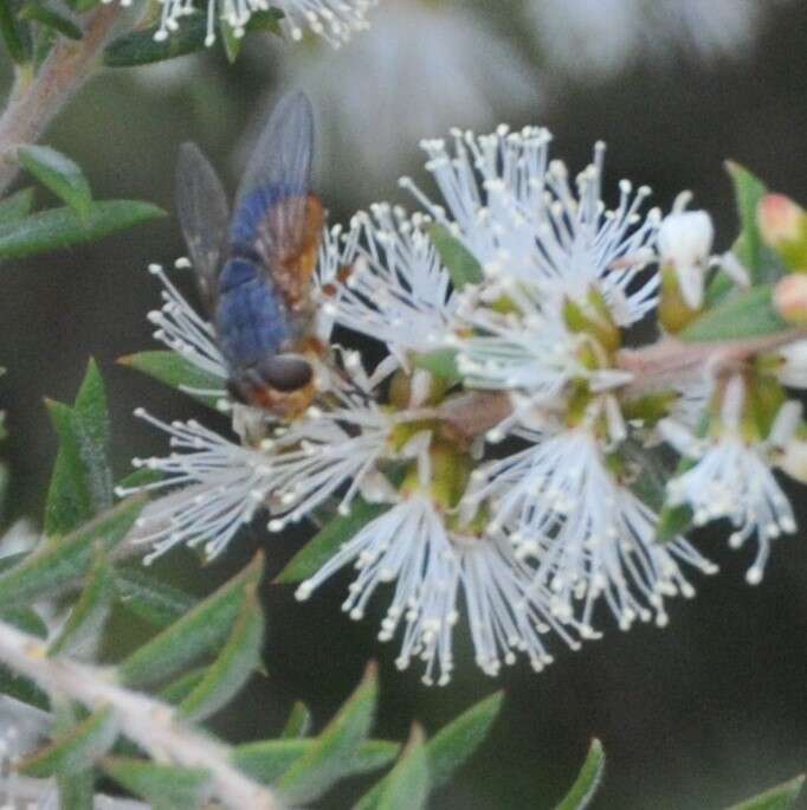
Let me check the distance from the blue-bodied fly at (x=259, y=258) to the narrow green leaf at (x=295, y=750). (Unit: cm) No need to be exact.
~3 cm
ok so the green leaf at (x=79, y=457) and the narrow green leaf at (x=295, y=750), which one is further away from the camera in this shot
The more distant is the green leaf.
